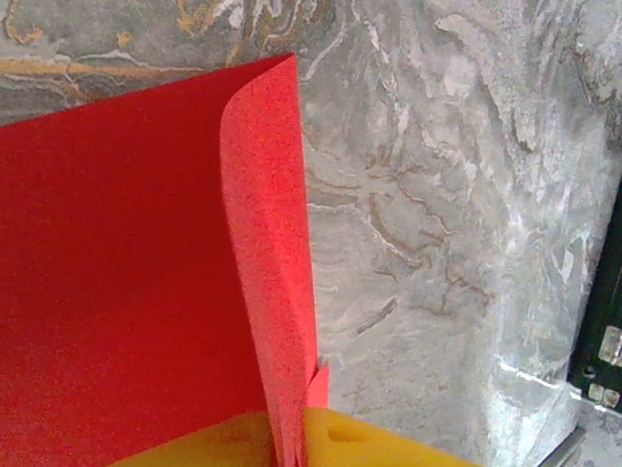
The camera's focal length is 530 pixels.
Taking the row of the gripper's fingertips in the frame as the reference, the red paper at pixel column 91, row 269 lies above it.
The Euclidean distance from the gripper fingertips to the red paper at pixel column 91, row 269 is 4.9 centimeters.
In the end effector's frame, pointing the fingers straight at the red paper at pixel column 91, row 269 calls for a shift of 3.8 centimeters left and 2.3 centimeters up.
